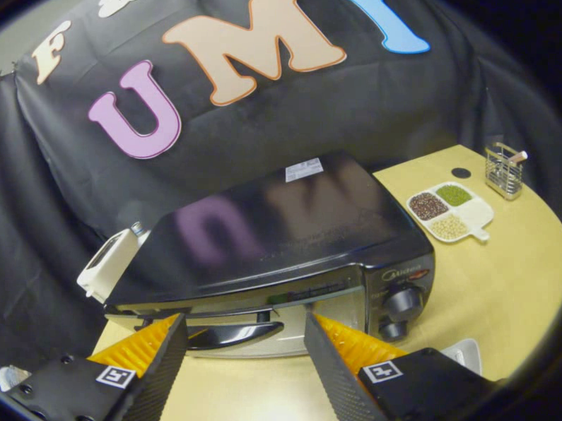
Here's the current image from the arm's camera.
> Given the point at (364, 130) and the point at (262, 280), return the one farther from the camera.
I think the point at (364, 130).
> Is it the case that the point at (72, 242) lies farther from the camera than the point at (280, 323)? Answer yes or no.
Yes.
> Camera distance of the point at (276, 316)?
6.2 inches from the camera.
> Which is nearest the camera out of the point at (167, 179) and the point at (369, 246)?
Closer: the point at (369, 246)
